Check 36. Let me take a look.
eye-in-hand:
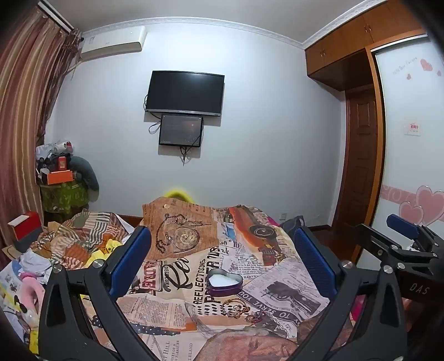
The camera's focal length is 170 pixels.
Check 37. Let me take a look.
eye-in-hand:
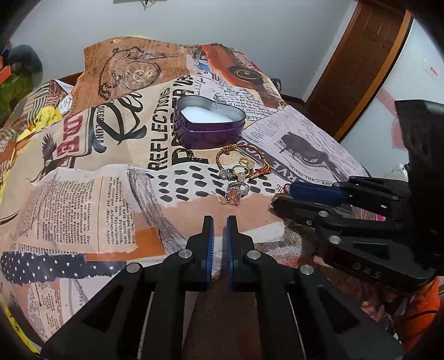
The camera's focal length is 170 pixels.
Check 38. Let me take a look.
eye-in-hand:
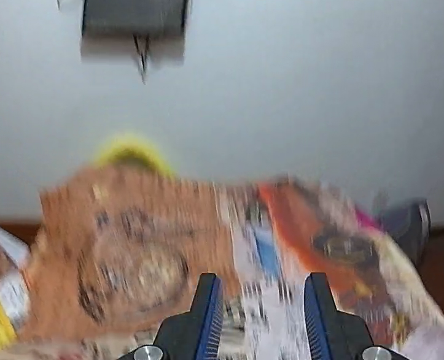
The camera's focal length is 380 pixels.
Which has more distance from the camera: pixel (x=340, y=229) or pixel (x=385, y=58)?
pixel (x=385, y=58)
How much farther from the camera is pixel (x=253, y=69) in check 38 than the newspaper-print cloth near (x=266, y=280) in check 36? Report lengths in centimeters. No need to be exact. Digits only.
105
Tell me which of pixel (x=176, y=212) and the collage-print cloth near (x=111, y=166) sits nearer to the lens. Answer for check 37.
pixel (x=176, y=212)
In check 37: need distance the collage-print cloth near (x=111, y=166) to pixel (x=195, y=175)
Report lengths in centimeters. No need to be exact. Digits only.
9
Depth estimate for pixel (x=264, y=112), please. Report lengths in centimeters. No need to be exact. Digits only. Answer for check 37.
32
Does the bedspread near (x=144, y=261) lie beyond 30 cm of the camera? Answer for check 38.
yes
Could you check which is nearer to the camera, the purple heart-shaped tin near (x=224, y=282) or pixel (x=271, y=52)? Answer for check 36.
purple heart-shaped tin near (x=224, y=282)
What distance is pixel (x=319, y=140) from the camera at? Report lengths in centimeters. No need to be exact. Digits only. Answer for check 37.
31
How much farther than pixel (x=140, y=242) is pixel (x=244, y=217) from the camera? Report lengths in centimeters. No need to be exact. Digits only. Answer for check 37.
2
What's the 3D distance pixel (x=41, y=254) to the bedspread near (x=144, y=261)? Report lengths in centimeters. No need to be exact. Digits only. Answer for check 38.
23
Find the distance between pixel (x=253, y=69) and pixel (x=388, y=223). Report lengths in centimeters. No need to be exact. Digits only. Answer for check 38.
92
